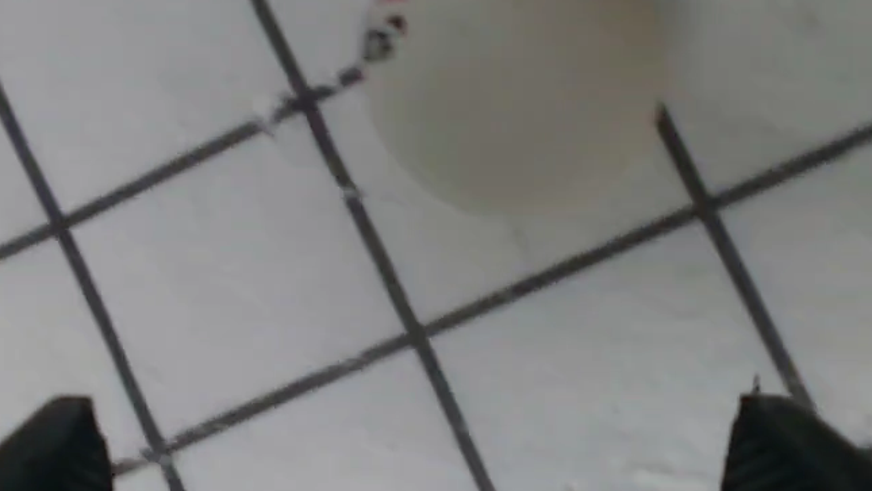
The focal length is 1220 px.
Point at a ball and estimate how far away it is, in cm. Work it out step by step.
Pixel: (511, 18)
Opposite edges: (364, 69), (663, 57)
Span in the image = sqrt((663 - 364)**2 + (69 - 57)**2) = 299 px
Physical span ~ 3.8 cm
Depth = focal length * physical span / span in the image = 1220 * 3.8 / 299 = 15.5 cm
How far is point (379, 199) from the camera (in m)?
0.19
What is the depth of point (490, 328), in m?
0.18
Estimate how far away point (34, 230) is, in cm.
20.0
